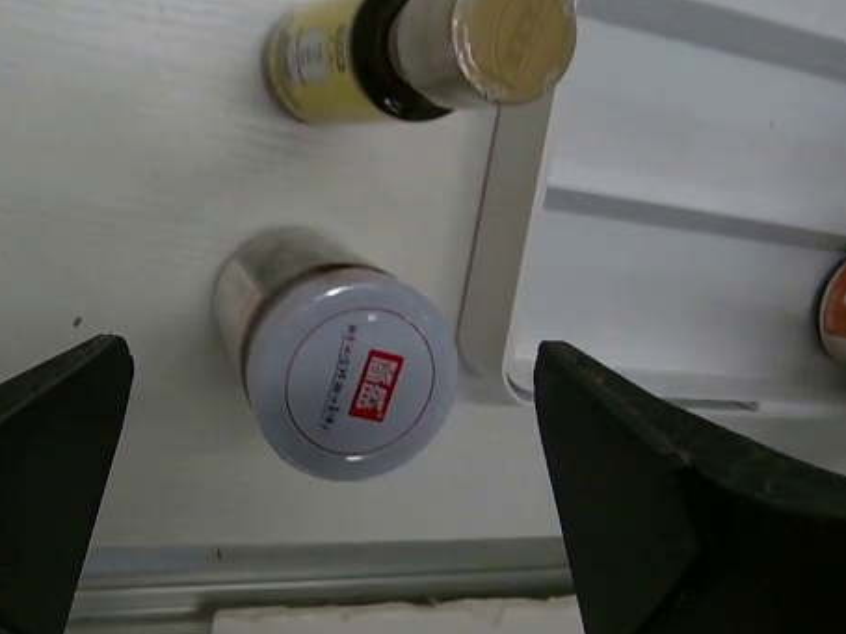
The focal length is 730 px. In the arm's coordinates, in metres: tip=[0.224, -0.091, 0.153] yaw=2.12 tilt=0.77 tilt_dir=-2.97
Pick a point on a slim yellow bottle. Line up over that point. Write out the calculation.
Slim yellow bottle: pixel (406, 43)
Where the gripper would land: (260, 290)
Gap right in the picture ≈ 0.021 m
Gap up in the picture ≈ 0.062 m
Picture right, in the arm's axes = (cos(yaw), sin(yaw)) = (cos(2.12), sin(2.12)) = (-0.522, 0.853)
Picture up, in the arm's axes = (-sin(yaw), cos(yaw)) = (-0.853, -0.522)
Move = gap right × picture right + gap up × picture up = 0.021 × (-0.522, 0.853) + 0.062 × (-0.853, -0.522) = (-0.064, -0.014) m
Goal = tip + move = (0.224, -0.091) + (-0.064, -0.014) = (0.160, -0.105) m
Distance to move = √((-0.064)² + (-0.014)²) = 0.066 m
Lined up already (within 0.02 m)? 0.066 ≥ 0.02, so no
